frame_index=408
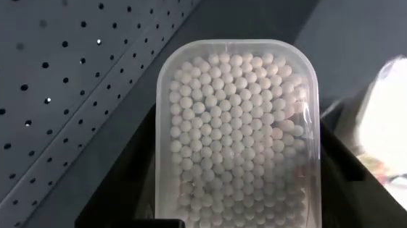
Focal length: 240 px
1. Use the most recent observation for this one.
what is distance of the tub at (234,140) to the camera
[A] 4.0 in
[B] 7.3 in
A
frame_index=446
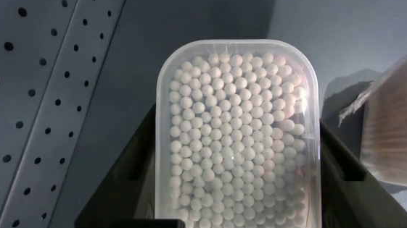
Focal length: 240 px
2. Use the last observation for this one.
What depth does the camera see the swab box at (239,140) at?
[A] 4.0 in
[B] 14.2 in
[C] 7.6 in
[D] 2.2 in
A
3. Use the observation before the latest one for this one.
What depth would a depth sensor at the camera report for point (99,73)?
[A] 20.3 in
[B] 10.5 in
B
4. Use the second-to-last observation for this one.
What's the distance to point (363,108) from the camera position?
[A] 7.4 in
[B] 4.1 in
A
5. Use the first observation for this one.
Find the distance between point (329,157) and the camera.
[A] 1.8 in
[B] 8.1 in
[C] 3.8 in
C
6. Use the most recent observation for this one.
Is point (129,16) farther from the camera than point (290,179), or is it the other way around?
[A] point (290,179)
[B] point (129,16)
B
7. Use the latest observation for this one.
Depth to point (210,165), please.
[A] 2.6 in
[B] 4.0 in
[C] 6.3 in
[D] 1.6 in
B
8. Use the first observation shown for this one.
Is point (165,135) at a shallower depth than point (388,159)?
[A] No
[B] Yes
B
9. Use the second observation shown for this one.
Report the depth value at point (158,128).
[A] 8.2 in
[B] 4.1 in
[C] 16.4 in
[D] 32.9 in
B
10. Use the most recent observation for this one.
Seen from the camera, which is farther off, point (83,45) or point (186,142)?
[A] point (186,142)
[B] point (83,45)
B
